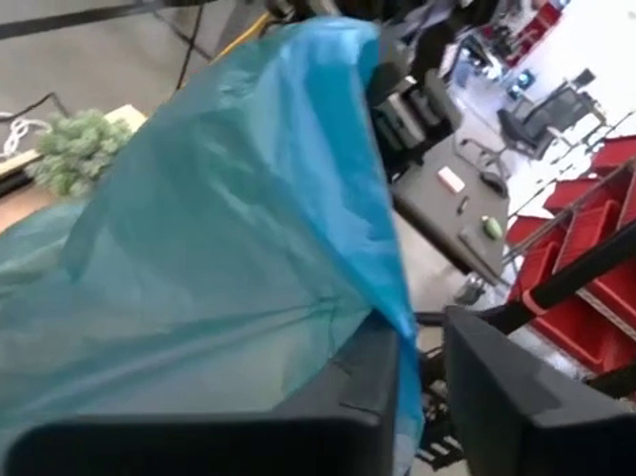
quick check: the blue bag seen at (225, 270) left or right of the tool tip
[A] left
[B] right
A
